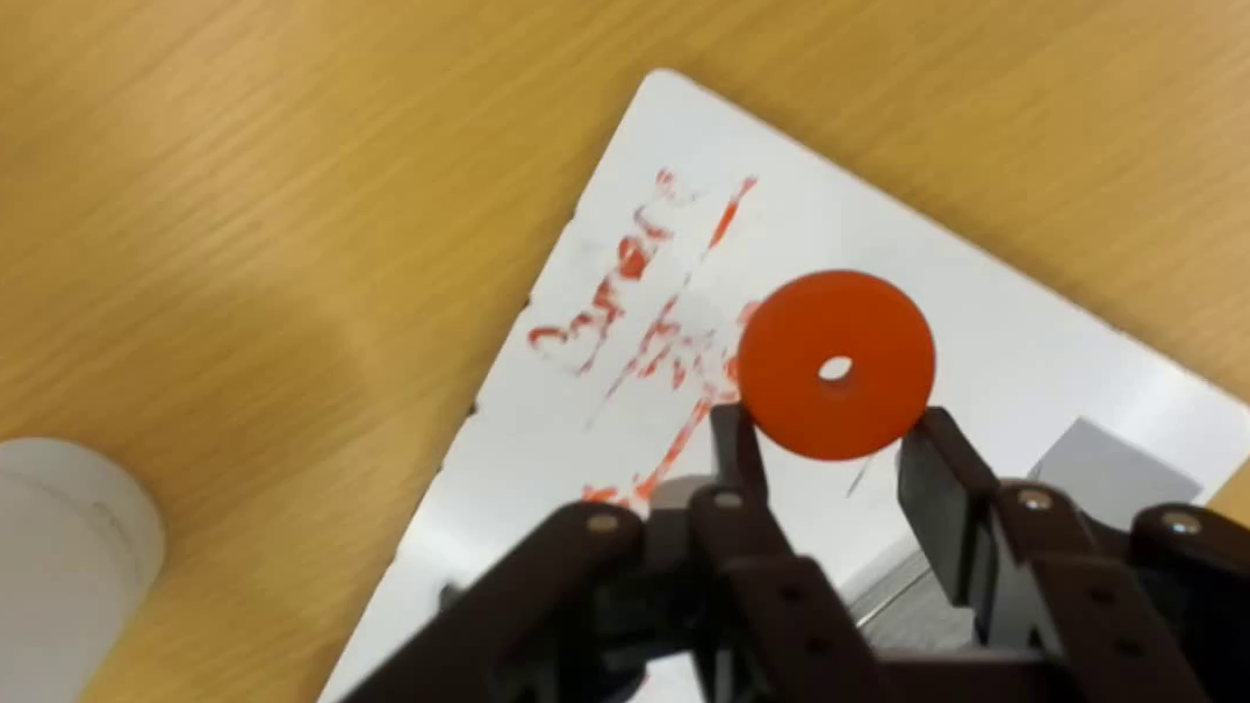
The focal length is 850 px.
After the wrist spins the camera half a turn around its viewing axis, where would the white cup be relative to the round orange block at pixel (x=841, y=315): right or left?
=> right
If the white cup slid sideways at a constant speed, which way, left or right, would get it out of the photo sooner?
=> left
